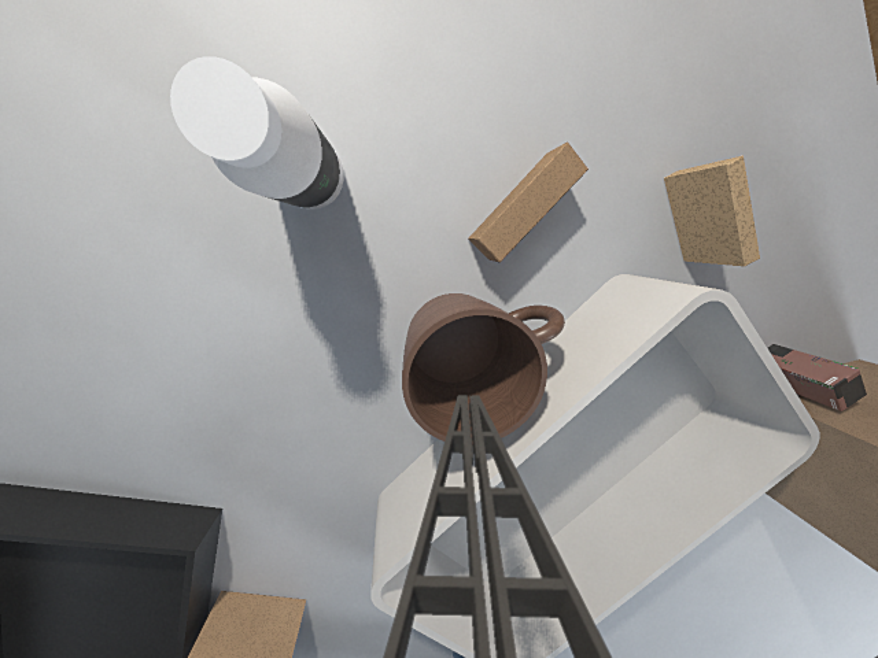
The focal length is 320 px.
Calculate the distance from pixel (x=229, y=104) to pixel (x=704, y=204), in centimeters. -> 28 cm
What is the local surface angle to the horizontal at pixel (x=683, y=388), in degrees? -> 0 deg
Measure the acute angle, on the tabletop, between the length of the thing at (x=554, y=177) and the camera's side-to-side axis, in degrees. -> 46 deg
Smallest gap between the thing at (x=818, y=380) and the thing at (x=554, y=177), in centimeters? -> 25 cm
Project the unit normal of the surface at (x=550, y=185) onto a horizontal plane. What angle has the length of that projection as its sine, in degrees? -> 0 deg
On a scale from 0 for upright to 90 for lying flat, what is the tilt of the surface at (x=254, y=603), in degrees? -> 0 deg
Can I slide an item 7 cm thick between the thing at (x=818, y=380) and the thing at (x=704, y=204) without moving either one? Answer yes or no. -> yes
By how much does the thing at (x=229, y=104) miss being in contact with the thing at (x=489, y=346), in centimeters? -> 9 cm
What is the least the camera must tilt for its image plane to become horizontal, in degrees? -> 18 deg
